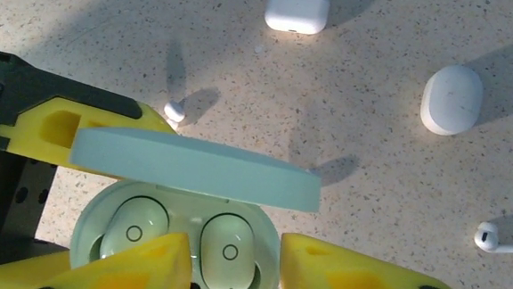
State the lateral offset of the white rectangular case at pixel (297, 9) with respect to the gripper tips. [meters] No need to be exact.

0.06 meters to the right.

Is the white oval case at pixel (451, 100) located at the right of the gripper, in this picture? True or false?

True.

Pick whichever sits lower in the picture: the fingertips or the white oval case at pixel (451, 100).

The fingertips.

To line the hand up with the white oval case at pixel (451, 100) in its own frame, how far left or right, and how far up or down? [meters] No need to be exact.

0.18 meters to the right, 0.04 meters down.

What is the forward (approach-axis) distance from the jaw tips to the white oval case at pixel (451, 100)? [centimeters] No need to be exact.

20 centimeters.

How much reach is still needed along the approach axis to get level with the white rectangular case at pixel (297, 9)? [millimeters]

270 millimeters.

